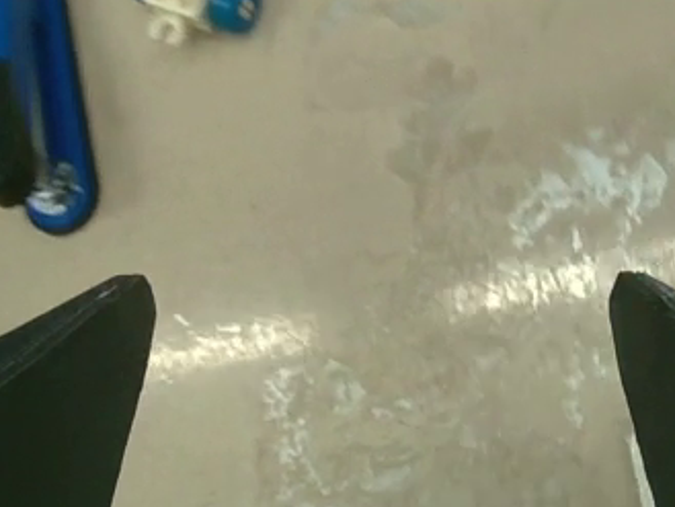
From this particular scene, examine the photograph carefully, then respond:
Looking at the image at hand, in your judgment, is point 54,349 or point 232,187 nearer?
point 54,349

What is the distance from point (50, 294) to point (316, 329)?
0.141 metres

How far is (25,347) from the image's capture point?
0.352ft

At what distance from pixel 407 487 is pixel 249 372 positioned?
8.6 centimetres

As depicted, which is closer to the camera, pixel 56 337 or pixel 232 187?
pixel 56 337

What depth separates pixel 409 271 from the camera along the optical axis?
1.158 ft

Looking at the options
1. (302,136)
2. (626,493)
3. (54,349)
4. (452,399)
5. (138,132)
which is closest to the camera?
(54,349)

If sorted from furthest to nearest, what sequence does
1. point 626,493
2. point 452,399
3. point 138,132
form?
point 138,132 → point 452,399 → point 626,493

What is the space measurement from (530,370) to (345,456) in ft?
0.286

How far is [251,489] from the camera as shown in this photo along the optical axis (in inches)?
14.30

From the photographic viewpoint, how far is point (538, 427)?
1.077 feet

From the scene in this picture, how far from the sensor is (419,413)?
1.129ft

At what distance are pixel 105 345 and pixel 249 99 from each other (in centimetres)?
27.3

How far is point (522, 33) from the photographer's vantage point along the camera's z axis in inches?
13.78

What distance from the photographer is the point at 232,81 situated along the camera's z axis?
0.392 metres

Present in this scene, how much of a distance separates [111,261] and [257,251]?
7.7cm

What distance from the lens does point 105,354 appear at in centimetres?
13.0

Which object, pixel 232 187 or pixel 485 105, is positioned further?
pixel 232 187

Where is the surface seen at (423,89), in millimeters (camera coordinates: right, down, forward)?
(39, -75, 361)

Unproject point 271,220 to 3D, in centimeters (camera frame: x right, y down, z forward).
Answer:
(-3.0, -1.6, 37.6)

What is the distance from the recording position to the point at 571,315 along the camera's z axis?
329mm

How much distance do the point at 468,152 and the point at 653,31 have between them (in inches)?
3.72

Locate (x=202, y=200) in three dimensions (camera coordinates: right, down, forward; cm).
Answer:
(-6.4, -2.6, 38.9)
